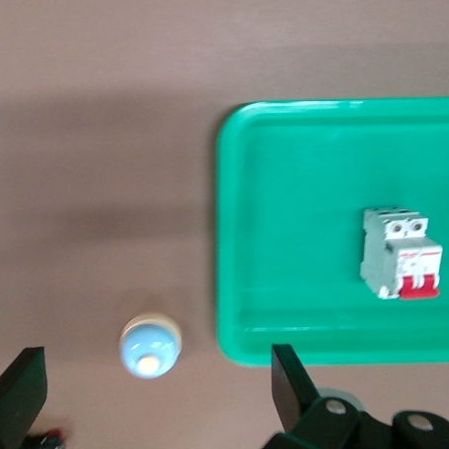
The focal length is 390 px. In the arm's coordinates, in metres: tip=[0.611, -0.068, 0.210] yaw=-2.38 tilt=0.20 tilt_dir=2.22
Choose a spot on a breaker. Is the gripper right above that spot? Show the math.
Breaker: at (400, 255)
Spot straight below the gripper: (174, 206)
Gap right in the image ≈ 0.189 m
Gap up in the image ≈ -0.025 m
Image right, in the arm's axes = (cos(yaw), sin(yaw)) = (cos(-2.38), sin(-2.38)) = (-0.724, -0.690)
Image up, in the arm's axes = (-sin(yaw), cos(yaw)) = (0.690, -0.724)
Move = gap right · image right + gap up · image up = 0.189 · (-0.724, -0.690) + (-0.025) · (0.690, -0.724) = (-0.154, -0.112) m
Target = tip + move = (0.611, -0.068) + (-0.154, -0.112) = (0.457, -0.180) m
Distance to move = √((-0.154)² + (-0.112)²) = 0.190 m
Lined up (within 0.02 m)? 0.190 ≥ 0.02, so no
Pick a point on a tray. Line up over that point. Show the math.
Tray: at (280, 221)
Spot straight below the gripper: (174, 206)
Gap right in the image ≈ 0.103 m
Gap up in the image ≈ -0.017 m
Image right, in the arm's axes = (cos(yaw), sin(yaw)) = (cos(-2.38), sin(-2.38)) = (-0.724, -0.690)
Image up, in the arm's axes = (-sin(yaw), cos(yaw)) = (0.690, -0.724)
Move = gap right · image right + gap up · image up = 0.103 · (-0.724, -0.690) + (-0.017) · (0.690, -0.724) = (-0.086, -0.059) m
Target = tip + move = (0.611, -0.068) + (-0.086, -0.059) = (0.525, -0.127) m
Distance to move = √((-0.086)² + (-0.059)²) = 0.104 m
Lined up already (within 0.02 m)? 0.104 ≥ 0.02, so no
